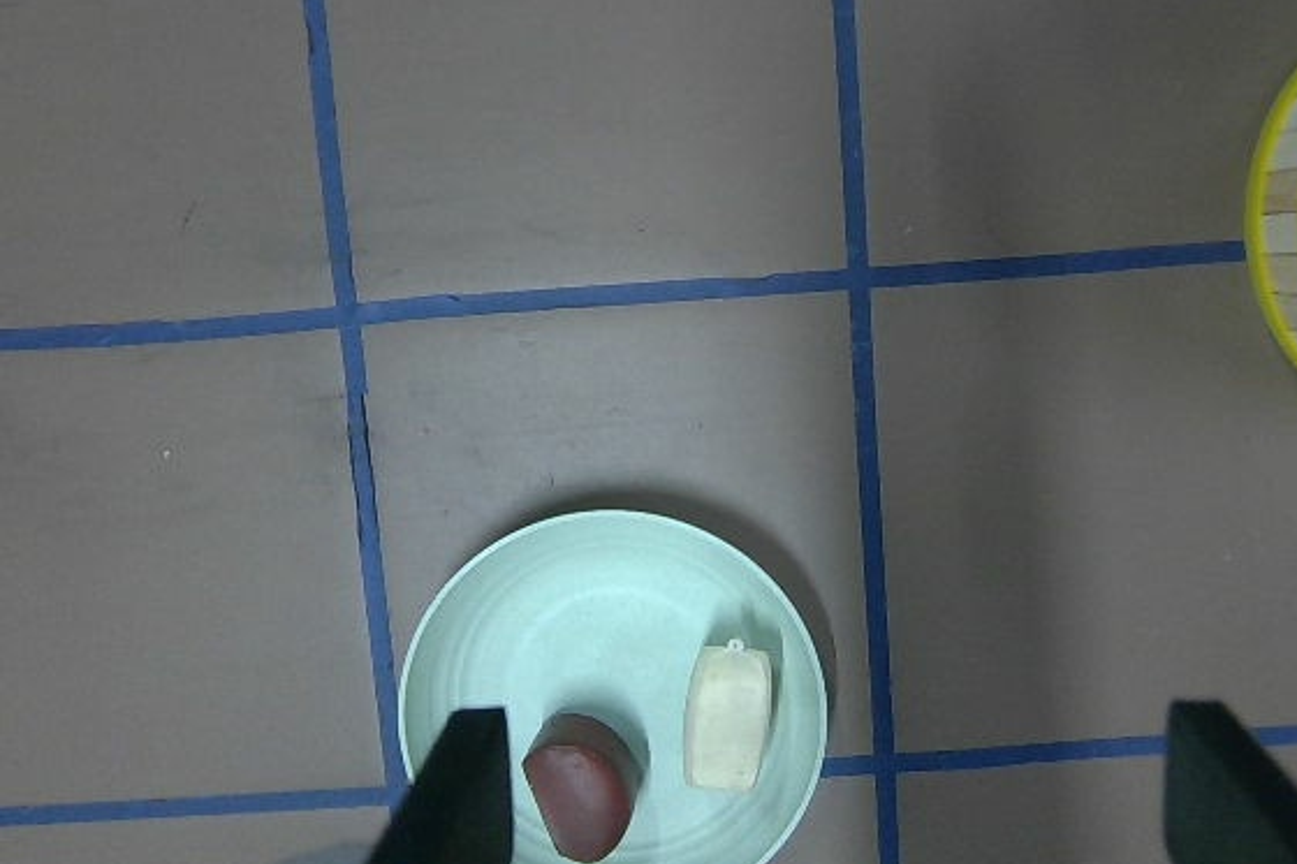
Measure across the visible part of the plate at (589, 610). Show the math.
Actual size ≈ 19.8 cm
Edge pixels: (399, 704), (825, 704)
Size in the image = 825 - 399 = 426 px
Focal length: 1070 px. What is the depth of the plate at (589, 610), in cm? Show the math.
Distance from the camera = focal length * actual size / size in the image = 1070 * 19.8 / 426 = 49.7 cm
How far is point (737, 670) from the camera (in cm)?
48.2
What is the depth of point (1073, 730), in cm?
52.5
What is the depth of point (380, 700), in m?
0.524
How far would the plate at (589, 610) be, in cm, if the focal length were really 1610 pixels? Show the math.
Distance from the camera = focal length * actual size / size in the image = 1610 * 19.8 / 426 = 74.8 cm
